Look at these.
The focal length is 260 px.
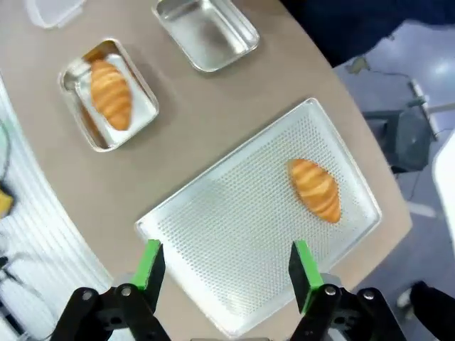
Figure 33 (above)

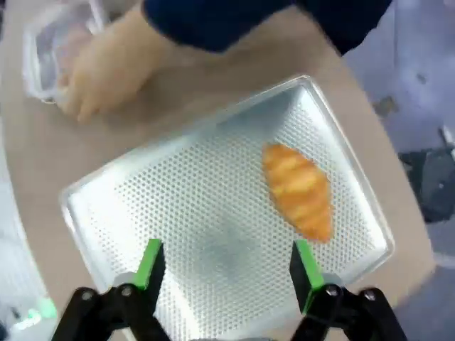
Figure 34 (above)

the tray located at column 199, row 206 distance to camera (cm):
33.5
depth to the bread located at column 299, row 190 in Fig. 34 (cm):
29.2
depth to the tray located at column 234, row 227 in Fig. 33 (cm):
46.1
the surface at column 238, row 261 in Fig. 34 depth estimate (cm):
32.5
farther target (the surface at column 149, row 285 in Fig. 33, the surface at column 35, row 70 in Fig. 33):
surface at column 35, row 70 in Fig. 33
